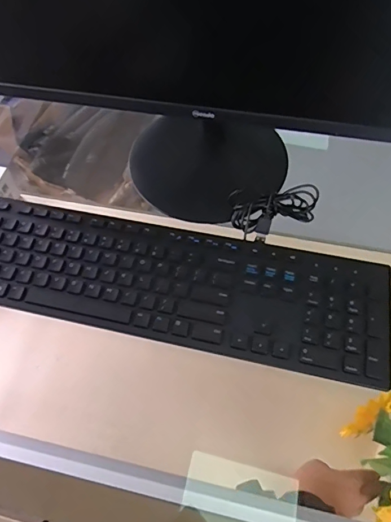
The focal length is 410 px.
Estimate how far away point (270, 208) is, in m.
0.45
